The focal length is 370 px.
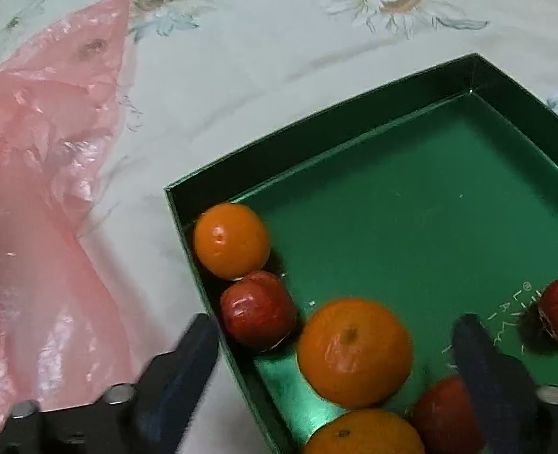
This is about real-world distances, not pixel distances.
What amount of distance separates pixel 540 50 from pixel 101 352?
372 mm

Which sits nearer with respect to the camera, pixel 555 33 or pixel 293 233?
pixel 293 233

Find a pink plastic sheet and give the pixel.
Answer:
(49,154)

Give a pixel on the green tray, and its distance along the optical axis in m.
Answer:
(457, 70), 0.209 m

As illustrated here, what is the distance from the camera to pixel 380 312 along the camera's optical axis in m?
0.132

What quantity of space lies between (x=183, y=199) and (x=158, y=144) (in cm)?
6.5

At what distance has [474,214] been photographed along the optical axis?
0.581ft

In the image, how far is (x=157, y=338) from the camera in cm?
17.2

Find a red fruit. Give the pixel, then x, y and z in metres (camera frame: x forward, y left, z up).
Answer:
(258, 308), at (0.149, 0.009, -0.033)

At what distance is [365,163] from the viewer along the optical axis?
20.9 cm

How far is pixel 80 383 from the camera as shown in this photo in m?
0.124

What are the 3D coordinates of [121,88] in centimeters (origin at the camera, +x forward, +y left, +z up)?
(27.3, 13.5, 11.3)

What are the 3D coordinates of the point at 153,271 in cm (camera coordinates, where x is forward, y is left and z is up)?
(19.1, 6.9, -2.4)

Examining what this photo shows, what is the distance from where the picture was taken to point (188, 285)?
0.185 metres

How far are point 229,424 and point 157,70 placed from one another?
270mm

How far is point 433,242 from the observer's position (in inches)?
6.88

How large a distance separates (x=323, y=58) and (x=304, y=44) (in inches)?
1.13

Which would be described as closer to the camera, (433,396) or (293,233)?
(433,396)

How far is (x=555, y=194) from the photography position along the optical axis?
0.559 ft

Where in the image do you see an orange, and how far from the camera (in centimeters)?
(353, 353), 12.4 centimeters

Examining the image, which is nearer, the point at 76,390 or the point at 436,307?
the point at 76,390
